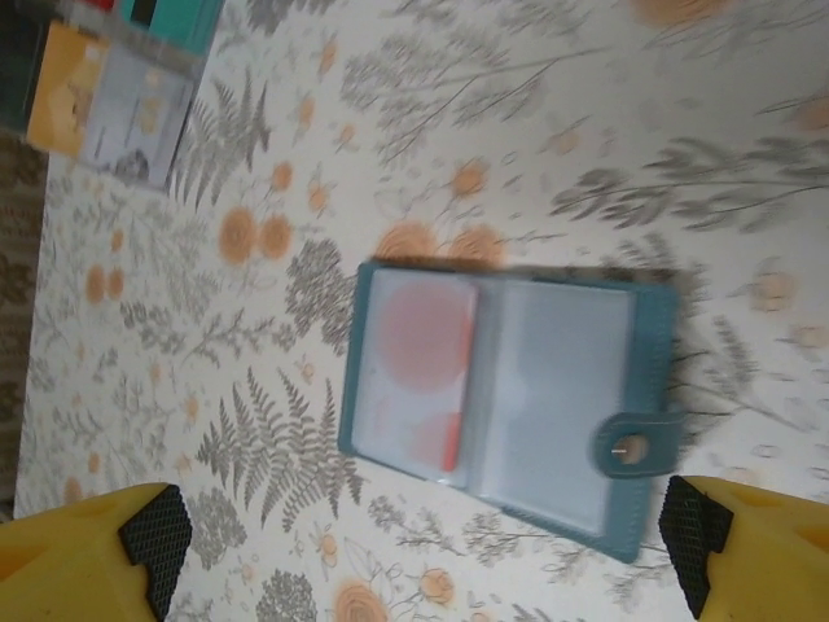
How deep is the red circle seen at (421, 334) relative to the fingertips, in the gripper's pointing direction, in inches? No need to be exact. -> 6
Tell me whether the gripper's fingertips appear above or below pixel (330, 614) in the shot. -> above
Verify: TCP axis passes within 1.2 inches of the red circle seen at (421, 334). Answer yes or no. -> no
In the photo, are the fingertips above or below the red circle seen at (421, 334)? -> below
